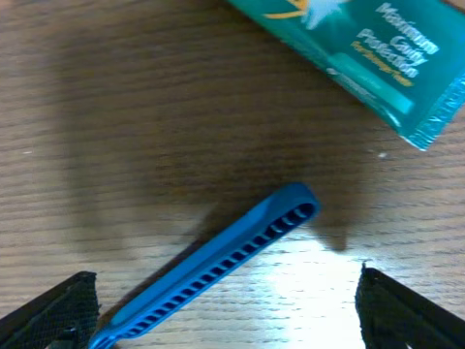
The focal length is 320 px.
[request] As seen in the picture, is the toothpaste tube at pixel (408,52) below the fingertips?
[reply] no
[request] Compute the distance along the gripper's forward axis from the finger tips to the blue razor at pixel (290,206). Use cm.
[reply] 0.8 centimeters
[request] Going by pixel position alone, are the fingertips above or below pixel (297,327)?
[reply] above
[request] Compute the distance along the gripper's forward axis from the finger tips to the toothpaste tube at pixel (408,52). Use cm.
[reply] 1.6 centimeters
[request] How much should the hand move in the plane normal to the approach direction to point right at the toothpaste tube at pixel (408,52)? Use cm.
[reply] 5.0 centimeters to the right, 6.5 centimeters up
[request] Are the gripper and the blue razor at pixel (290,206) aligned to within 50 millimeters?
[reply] yes
